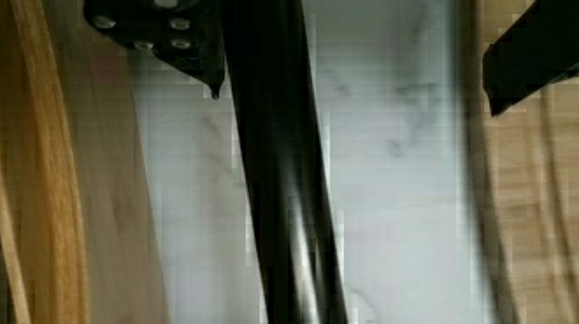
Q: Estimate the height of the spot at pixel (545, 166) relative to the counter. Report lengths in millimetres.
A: 15 mm.
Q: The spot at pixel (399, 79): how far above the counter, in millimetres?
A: 0 mm.
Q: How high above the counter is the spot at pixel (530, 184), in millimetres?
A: 16 mm.
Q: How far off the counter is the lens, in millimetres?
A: 229 mm.
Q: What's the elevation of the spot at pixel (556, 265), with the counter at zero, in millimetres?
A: 15 mm.
